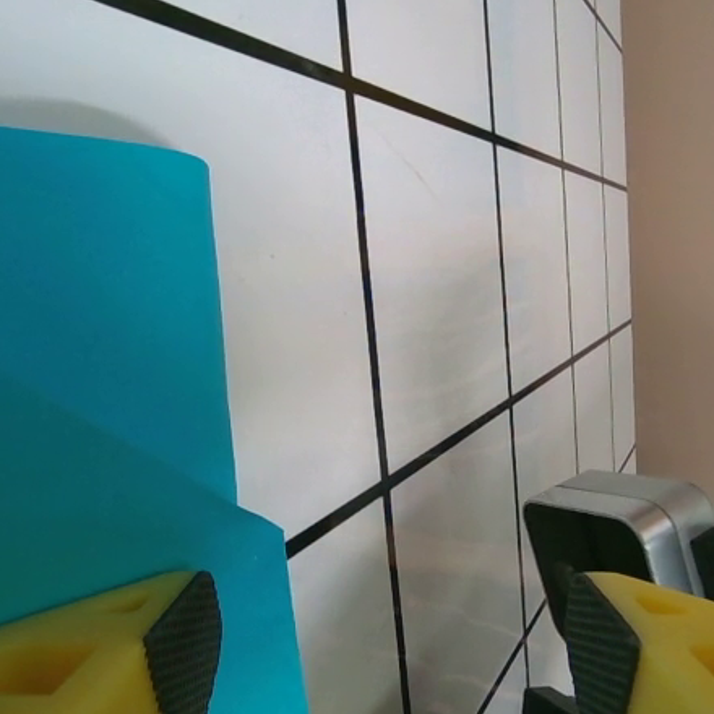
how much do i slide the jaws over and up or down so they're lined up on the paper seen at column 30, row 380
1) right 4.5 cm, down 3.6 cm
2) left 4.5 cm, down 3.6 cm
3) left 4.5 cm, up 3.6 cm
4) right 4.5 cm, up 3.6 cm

3

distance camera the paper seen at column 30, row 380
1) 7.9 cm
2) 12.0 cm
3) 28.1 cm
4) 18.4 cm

1

